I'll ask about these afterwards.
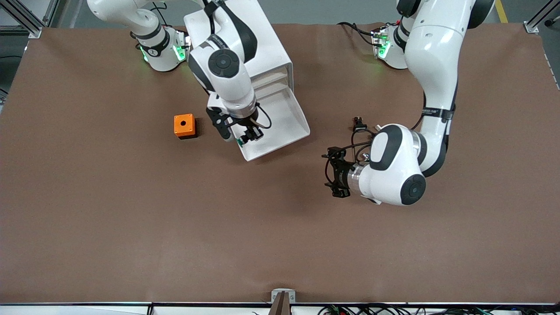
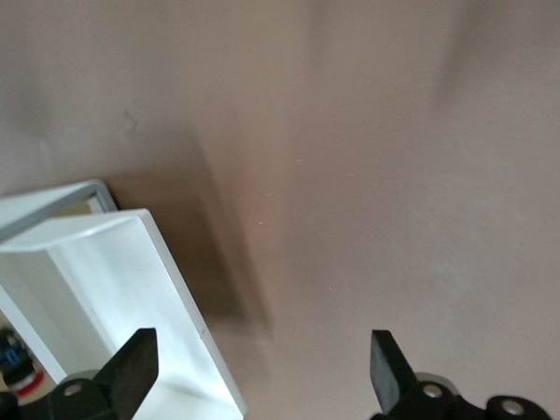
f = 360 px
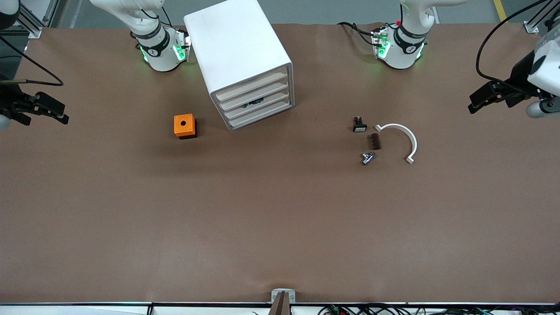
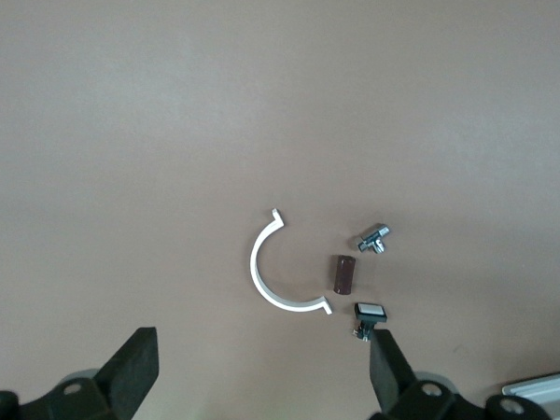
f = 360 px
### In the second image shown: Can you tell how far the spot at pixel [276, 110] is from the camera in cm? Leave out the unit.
30.1

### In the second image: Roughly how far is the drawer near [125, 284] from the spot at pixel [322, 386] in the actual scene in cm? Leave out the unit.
26.0

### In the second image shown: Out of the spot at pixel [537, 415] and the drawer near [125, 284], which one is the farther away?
drawer near [125, 284]

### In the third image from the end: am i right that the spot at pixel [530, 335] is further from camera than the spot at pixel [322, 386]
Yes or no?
No.

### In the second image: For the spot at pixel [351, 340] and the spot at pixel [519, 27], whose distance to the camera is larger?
spot at pixel [351, 340]

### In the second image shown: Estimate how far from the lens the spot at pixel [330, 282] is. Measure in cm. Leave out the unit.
35.6

